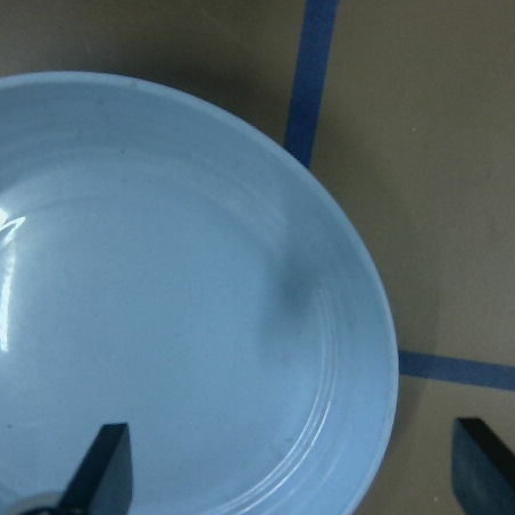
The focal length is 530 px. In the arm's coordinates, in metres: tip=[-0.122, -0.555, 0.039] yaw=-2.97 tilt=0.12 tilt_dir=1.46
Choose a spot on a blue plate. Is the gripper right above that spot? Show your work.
Blue plate: pixel (108, 254)
Spot straight below the gripper: (285, 382)
Error right in the picture ≈ -0.061 m
Error up in the picture ≈ 0.049 m
Picture right, in the arm's axes = (cos(yaw), sin(yaw)) = (cos(-2.97), sin(-2.97)) = (-0.985, -0.171)
Picture up, in the arm's axes = (-sin(yaw), cos(yaw)) = (0.171, -0.985)
Move = error right × picture right + error up × picture up = -0.061 × (-0.985, -0.171) + 0.049 × (0.171, -0.985) = (0.068, -0.038) m
New position = tip + move = (-0.122, -0.555) + (0.068, -0.038) = (-0.054, -0.593) m
Length of the move = √(0.068² + (-0.038)²) = 0.078 m
Lined up (within 0.02 m)? 0.078 ≥ 0.02, so no
